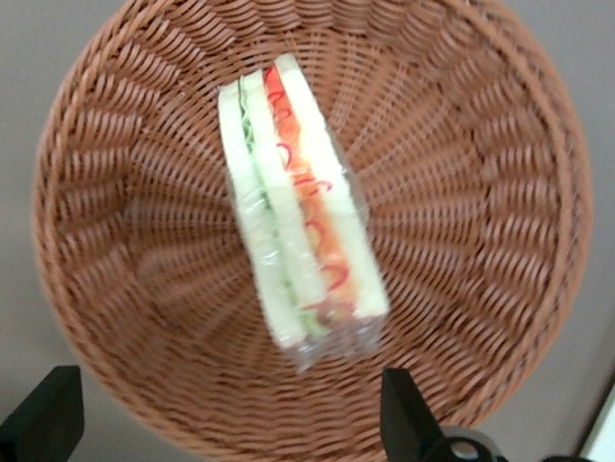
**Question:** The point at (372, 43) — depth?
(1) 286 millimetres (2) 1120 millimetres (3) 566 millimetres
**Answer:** (1) 286 millimetres

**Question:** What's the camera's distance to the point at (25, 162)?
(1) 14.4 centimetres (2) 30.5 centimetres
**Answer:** (2) 30.5 centimetres

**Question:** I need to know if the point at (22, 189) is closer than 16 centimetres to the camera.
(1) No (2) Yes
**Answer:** (1) No

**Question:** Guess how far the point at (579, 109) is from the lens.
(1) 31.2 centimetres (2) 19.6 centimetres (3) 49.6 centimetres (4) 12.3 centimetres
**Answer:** (1) 31.2 centimetres

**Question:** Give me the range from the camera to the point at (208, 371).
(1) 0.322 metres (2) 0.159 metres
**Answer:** (1) 0.322 metres

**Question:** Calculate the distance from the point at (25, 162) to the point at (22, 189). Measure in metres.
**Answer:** 0.017 metres

